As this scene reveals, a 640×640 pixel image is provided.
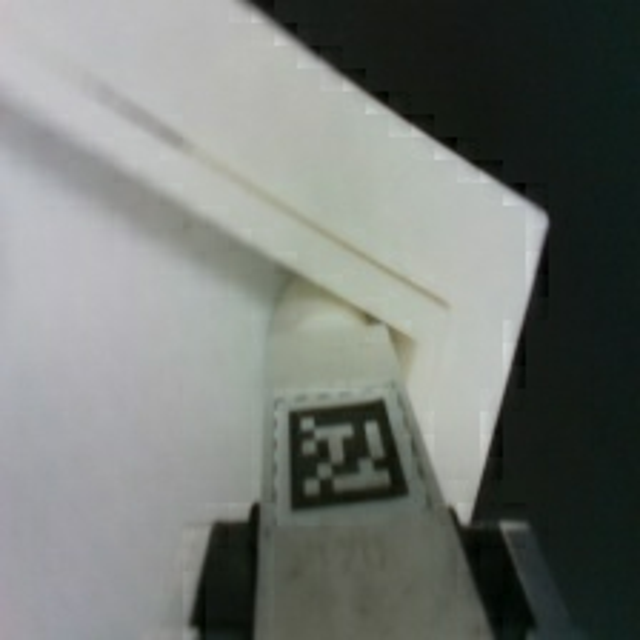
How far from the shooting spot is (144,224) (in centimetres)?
13.1

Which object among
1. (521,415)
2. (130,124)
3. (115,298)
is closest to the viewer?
(130,124)

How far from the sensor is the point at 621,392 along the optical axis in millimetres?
161

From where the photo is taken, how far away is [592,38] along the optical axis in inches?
5.40

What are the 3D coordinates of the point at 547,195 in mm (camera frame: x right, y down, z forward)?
(71, -21, 145)

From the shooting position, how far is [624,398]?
0.161 metres

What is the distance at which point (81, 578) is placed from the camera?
14.9cm

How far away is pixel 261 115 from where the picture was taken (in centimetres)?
10.4

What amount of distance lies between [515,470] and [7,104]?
0.171 meters

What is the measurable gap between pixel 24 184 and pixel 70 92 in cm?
3.9

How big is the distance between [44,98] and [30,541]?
3.48 inches

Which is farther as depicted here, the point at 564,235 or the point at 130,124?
the point at 564,235

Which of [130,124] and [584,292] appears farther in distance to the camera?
[584,292]

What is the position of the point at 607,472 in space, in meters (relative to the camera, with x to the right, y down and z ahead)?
(0.103, 0.033, 0.166)

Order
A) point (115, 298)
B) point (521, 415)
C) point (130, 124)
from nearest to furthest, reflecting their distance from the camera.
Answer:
1. point (130, 124)
2. point (115, 298)
3. point (521, 415)

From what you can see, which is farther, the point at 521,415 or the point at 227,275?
the point at 521,415

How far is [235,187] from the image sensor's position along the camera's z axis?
0.350 feet

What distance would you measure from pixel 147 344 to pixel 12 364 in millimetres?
39

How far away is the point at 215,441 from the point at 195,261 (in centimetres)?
3.4

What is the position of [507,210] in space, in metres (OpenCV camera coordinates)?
(0.046, -0.015, 0.115)

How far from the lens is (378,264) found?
11.4 cm

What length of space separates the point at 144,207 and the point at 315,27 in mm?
57

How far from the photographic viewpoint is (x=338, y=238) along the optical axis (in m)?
0.111
